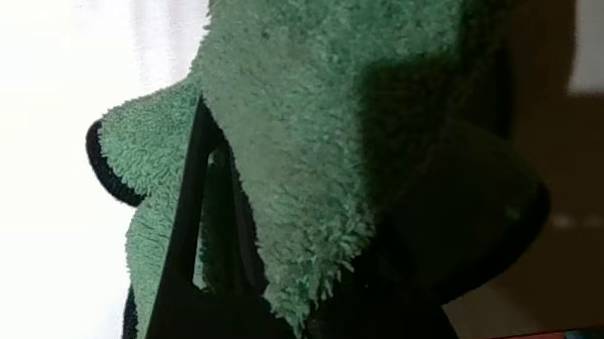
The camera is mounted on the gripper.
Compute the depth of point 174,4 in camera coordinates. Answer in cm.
28.6 centimetres.

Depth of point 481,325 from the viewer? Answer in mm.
283 millimetres.

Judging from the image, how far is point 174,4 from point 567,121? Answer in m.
0.175 metres.

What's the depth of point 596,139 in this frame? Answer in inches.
10.7 inches.

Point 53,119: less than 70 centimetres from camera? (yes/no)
Yes.

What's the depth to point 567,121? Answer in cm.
27.3 centimetres.

